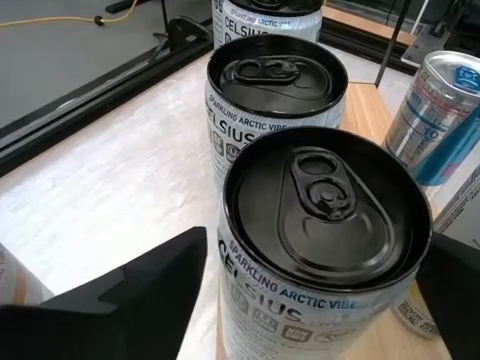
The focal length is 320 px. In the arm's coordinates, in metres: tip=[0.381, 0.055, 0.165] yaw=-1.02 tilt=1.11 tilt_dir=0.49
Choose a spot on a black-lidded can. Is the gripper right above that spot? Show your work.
Black-lidded can: at (324, 232)
Going straight down, the gripper lands at: (304, 239)
Offset right in the image: about -0.001 m
Offset up in the image: about -0.016 m (measured parallel to the ground, though from here the point appears above the landing spot)
Image right, in the arm's axes = (cos(yaw), sin(yaw)) = (cos(-1.02), sin(-1.02)) = (0.523, -0.852)
Image up, in the arm's axes = (-sin(yaw), cos(yaw)) = (0.852, 0.523)
Move = offset right * image right + offset up * image up = -0.001 * (0.523, -0.852) + (-0.016) * (0.852, 0.523) = (-0.014, -0.008) m
New position = tip + move = (0.381, 0.055) + (-0.014, -0.008) = (0.367, 0.047) m
Distance to move = sqrt((-0.014)^2 + (-0.008)^2) = 0.016 m
Lined up (within 0.02 m)? 0.016 < 0.02, so yes
